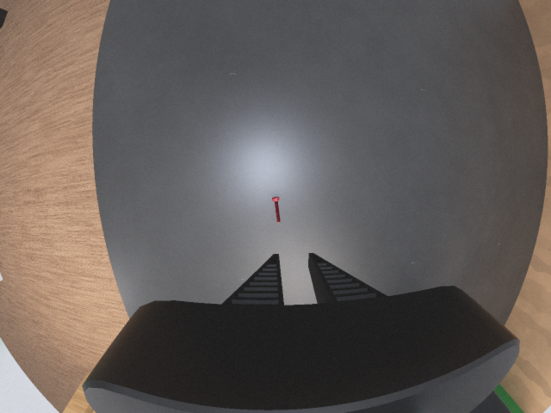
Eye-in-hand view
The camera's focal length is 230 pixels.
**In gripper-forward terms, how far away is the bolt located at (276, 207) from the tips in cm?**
10.0

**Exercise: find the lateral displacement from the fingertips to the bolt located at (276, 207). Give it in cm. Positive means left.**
0.9

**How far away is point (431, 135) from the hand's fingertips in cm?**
24.5

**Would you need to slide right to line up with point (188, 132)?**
no

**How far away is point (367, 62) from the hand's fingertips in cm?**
23.5

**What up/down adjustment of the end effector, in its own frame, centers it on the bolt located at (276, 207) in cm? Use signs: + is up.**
1.2

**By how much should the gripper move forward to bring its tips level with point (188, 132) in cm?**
10.2

